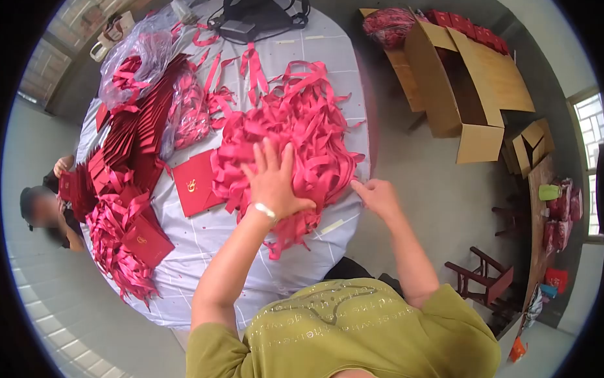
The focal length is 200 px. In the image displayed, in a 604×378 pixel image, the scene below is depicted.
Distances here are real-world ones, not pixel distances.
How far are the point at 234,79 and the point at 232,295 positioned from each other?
0.54 m

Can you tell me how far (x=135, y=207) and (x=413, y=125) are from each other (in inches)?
64.74

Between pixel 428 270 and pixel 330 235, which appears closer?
pixel 428 270

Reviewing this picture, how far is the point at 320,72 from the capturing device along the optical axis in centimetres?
46.0

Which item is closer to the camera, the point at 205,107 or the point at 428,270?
the point at 428,270

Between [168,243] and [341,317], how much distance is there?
49.4 cm

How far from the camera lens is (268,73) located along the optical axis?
1.630 ft

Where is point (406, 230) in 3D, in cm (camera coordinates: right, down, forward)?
(20.8, 8.2, 35.2)

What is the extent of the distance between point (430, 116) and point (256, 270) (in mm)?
1005

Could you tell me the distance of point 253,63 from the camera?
0.50 meters

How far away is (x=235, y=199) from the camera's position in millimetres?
398

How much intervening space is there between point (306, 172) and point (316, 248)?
19.1cm

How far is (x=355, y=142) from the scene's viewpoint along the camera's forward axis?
47.0 centimetres

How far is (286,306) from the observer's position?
259mm

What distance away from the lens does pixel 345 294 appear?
26.8 cm

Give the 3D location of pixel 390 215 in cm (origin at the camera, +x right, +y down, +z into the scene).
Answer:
(17.5, 5.2, 36.6)

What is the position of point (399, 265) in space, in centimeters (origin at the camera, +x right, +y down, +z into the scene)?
(20.6, 16.3, 36.5)

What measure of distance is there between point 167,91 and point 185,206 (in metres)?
0.33

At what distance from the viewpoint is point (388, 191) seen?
0.40 meters

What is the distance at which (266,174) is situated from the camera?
385mm
